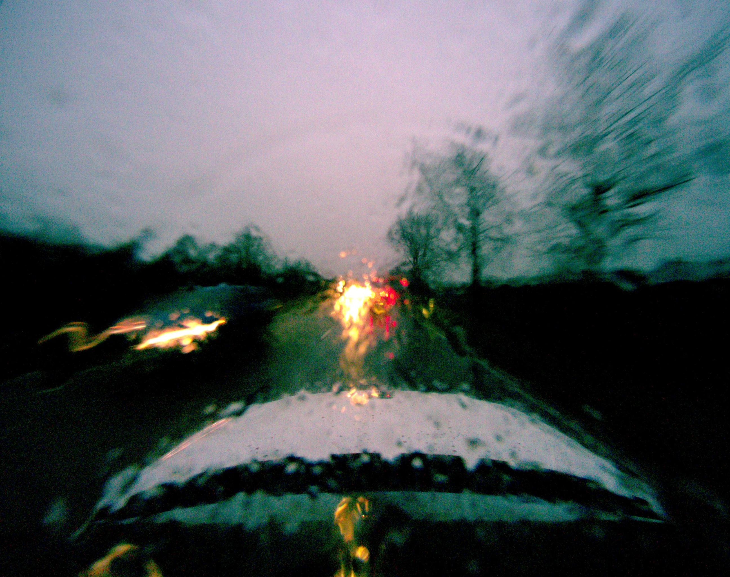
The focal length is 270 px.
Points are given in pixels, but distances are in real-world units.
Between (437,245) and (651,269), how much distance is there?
22184mm

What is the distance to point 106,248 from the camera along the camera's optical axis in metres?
11.3

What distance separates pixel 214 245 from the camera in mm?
20462

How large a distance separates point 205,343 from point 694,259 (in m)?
10.4

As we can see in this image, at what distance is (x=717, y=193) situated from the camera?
660cm

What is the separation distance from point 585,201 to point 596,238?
4.57 ft

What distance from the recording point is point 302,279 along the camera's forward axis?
41473 millimetres

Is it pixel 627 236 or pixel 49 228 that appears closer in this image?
pixel 627 236

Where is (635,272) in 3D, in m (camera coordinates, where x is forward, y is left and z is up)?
(7.20, -6.99, 0.37)

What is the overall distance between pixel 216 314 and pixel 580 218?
11.3 meters

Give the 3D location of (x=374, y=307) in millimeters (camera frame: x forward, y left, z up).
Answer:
(18632, -277, -1413)

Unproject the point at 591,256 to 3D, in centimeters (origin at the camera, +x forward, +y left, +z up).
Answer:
(833, -675, 90)

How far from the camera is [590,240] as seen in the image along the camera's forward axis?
8.40m

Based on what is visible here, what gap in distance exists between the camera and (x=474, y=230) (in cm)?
1385

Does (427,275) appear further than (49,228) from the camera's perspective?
Yes

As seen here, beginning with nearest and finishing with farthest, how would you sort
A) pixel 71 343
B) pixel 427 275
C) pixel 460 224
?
pixel 71 343
pixel 460 224
pixel 427 275

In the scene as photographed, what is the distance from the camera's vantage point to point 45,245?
33.7 feet

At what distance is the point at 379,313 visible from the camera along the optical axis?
61.0 ft

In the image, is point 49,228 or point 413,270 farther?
point 413,270

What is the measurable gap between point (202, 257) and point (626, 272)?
76.3ft

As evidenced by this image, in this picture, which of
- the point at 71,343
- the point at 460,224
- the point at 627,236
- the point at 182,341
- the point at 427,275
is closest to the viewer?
the point at 182,341

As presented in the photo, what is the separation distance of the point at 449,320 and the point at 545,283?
4.47 meters

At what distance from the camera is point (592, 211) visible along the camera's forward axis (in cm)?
845
